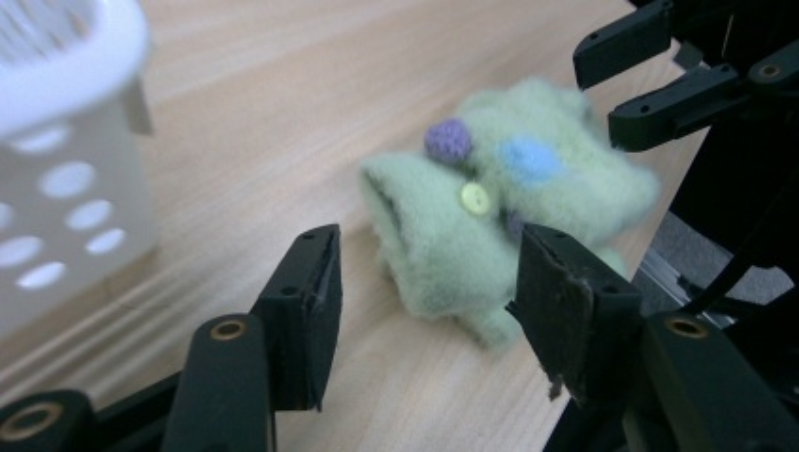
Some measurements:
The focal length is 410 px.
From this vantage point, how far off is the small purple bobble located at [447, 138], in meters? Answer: 0.137 m
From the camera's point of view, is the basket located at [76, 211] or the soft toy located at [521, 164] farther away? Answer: the soft toy
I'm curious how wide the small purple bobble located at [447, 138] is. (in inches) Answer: 0.6 in
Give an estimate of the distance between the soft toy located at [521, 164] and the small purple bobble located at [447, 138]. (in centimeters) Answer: 2.6 cm
